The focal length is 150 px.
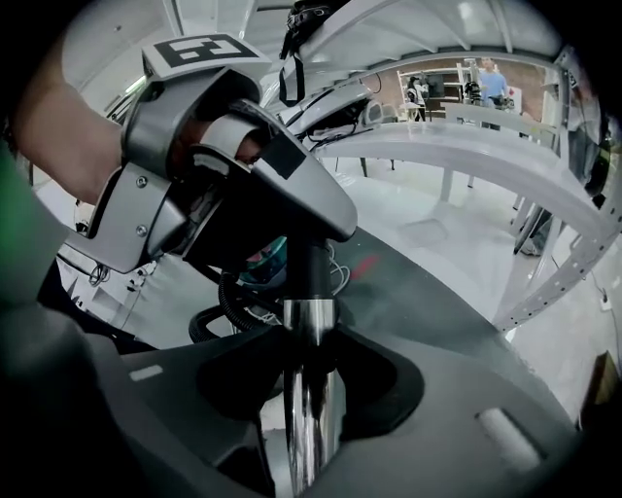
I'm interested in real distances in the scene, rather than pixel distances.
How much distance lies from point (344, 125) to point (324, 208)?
2.317 ft

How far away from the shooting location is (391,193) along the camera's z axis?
37.58 inches

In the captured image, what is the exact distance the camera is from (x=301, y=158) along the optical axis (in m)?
0.084

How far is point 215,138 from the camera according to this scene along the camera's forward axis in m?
0.064

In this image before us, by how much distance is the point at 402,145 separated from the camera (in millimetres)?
281

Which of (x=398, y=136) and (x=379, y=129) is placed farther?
(x=379, y=129)

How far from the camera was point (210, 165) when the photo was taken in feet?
0.242

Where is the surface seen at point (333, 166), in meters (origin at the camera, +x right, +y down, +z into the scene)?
(0.306, -1.158, 1.791)

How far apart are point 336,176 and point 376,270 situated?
1.379m

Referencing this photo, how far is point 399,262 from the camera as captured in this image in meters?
0.474

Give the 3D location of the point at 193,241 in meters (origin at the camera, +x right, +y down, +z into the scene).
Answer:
(-0.100, -0.010, 0.106)

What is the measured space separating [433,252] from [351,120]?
0.710 meters

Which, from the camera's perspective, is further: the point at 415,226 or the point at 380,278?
the point at 415,226

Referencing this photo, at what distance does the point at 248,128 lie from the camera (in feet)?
0.232

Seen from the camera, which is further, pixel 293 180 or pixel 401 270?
pixel 401 270

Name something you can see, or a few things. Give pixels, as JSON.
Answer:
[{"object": "chrome wand", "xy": [313, 336]}]

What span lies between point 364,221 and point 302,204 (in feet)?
2.751

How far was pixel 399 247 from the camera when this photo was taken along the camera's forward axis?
2.075ft
